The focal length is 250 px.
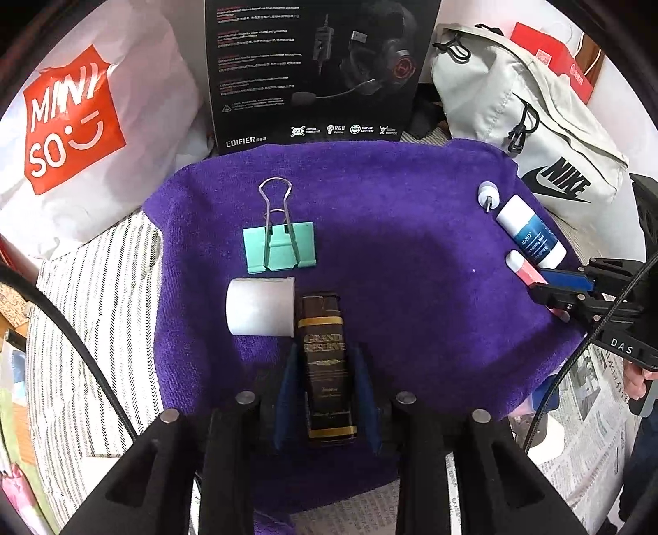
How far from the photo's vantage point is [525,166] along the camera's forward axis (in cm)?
20.4

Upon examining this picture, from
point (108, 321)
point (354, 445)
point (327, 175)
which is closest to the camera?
point (354, 445)

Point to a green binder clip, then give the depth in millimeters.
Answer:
(282, 246), 143 millimeters

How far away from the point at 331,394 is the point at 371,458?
1.54 inches

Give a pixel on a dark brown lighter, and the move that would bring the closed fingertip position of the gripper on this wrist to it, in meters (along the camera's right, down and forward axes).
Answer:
[326, 366], offset (0.001, 0.002, -0.015)

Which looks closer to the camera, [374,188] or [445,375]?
[445,375]

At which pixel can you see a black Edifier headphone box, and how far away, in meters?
(316, 69), 0.160 meters

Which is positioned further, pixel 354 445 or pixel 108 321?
pixel 108 321

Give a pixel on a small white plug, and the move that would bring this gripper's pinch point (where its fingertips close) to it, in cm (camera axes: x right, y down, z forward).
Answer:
(489, 193), offset (16.0, -12.6, 6.4)

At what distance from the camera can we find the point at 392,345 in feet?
0.438

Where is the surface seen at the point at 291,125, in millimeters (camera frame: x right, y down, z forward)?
(-32, -156, 207)

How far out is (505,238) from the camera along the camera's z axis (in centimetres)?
19.0

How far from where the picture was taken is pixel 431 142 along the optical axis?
0.279m

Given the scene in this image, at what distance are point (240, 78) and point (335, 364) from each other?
8.83 inches

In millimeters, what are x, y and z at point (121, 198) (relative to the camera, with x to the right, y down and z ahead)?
(-159, -69, 141)

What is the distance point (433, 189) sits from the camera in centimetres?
20.6

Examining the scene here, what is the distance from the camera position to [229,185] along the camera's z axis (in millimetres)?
159

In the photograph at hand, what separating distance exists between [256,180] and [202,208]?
0.147 ft

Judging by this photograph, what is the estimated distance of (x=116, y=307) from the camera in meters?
0.131

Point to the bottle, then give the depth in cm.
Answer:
(530, 234), 16.5 cm

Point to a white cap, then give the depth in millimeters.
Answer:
[260, 307], 110 millimeters

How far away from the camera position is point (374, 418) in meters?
0.072

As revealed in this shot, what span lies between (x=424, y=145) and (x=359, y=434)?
0.230 metres
